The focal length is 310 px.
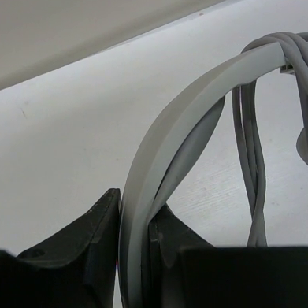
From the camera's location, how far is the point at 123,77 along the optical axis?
55.9cm

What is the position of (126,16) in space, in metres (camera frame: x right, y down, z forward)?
(-0.050, -0.246, 0.559)

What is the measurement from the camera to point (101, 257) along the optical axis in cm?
8.0

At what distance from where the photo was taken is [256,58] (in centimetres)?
12.1

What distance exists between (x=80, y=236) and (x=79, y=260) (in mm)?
24

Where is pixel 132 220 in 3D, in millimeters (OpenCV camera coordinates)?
(-7, 23, 105)

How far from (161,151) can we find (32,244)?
0.435 m

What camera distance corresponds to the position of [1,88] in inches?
22.31

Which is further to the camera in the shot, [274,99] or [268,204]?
[274,99]

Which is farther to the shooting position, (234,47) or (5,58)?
(234,47)

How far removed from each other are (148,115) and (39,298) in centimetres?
49.7

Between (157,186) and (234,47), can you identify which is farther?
(234,47)

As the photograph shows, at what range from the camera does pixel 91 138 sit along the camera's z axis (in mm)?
523

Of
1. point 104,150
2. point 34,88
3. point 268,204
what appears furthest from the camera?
point 34,88

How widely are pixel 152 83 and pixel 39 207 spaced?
28.4 cm

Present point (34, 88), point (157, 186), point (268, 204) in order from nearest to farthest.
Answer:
point (157, 186)
point (268, 204)
point (34, 88)

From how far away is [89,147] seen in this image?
518 mm

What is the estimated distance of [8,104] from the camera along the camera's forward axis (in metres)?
0.553

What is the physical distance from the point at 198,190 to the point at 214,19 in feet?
1.091

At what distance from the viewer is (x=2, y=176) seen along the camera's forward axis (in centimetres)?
50.9

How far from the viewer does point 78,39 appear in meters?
0.554

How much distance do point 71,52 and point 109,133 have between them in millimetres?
178

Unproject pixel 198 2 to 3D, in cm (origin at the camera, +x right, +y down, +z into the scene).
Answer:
(8.5, -29.2, 60.1)
